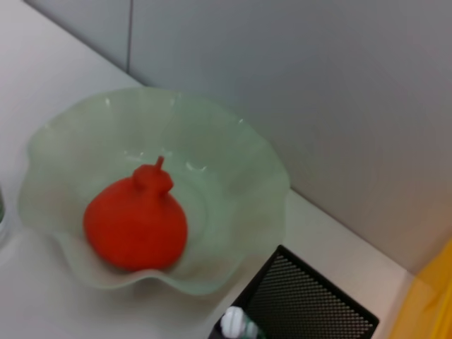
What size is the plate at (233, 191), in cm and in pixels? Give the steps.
Physical size ≈ 21.1 cm
Edge pixels: (26, 175), (284, 207)
Size in pixels = sqrt((284 - 26)^2 + (207 - 175)^2) = 260 px
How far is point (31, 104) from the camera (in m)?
0.45
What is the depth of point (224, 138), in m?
0.42
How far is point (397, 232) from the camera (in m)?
0.41
